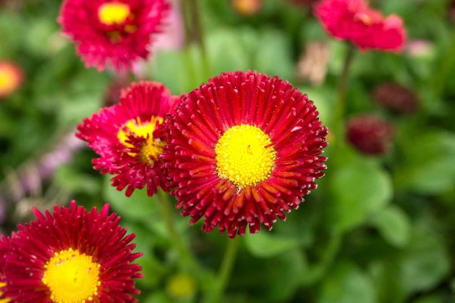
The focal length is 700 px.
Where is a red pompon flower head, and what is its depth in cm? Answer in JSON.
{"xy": [243, 152], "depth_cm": 17.5}
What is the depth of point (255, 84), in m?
0.17
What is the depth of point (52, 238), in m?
0.17
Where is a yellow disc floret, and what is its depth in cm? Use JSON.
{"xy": [245, 155], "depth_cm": 17.4}
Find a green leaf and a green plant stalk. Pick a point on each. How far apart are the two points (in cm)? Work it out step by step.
Green leaf: at (357, 194), depth ~ 25.9 cm
Green plant stalk: at (342, 97), depth ~ 25.1 cm
Offset in the image plane ~ 3.6 cm
Depth offset = 25.9 - 25.1 = 0.8 cm
Distance = sqrt(offset in the image plane**2 + depth offset**2) = sqrt(3.6**2 + 0.8**2) = 3.7 cm
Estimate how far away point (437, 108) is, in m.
0.32
